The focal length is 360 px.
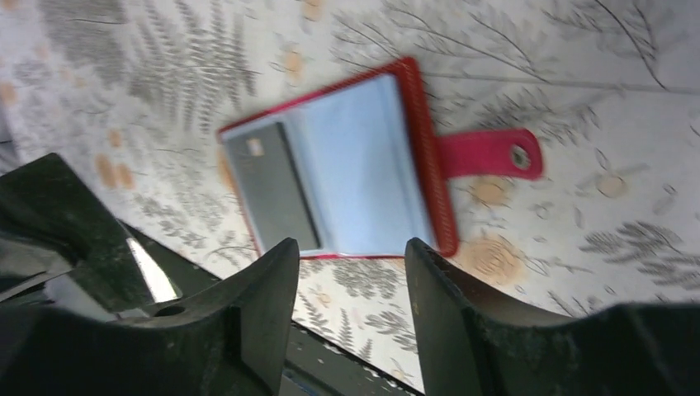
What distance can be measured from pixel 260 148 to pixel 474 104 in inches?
5.29

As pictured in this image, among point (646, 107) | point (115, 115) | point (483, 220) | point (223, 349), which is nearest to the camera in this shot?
point (223, 349)

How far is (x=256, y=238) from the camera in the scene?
264 millimetres

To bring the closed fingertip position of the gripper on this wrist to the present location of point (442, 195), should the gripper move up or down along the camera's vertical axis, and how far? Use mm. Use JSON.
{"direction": "up", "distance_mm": 22}

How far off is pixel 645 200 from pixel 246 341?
15.6 cm

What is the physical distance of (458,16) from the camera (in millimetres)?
155

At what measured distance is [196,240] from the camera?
33.0 cm

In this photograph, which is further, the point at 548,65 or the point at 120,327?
the point at 548,65

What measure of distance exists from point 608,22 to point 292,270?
0.15 meters

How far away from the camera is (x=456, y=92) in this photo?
0.17 meters

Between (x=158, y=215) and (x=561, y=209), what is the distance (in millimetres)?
346

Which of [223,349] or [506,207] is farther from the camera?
[506,207]

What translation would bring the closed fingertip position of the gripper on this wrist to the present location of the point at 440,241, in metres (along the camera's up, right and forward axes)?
(-0.002, 0.046, 0.036)

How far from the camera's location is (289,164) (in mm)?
223

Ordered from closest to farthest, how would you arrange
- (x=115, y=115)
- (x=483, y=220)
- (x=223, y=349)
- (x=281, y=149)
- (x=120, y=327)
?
(x=120, y=327) → (x=223, y=349) → (x=483, y=220) → (x=281, y=149) → (x=115, y=115)

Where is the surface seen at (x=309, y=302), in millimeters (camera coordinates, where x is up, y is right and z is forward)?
(-76, -34, 271)

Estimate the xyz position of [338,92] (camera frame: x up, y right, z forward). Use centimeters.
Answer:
(5.8, -0.8, 19.0)

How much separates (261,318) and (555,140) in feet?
0.45

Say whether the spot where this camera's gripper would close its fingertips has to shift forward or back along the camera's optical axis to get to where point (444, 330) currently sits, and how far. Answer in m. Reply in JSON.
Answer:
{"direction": "back", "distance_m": 0.066}

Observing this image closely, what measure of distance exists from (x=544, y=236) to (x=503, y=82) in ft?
0.24

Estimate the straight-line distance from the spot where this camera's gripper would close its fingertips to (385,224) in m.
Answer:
0.05

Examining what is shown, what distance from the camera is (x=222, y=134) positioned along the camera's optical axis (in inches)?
9.69

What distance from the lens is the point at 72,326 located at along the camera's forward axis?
0.04m

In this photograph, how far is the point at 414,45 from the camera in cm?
16.9

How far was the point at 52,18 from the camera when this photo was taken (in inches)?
13.43

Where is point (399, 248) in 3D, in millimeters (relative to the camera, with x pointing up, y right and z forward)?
(-26, 25, 199)

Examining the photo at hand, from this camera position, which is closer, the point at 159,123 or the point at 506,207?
the point at 506,207
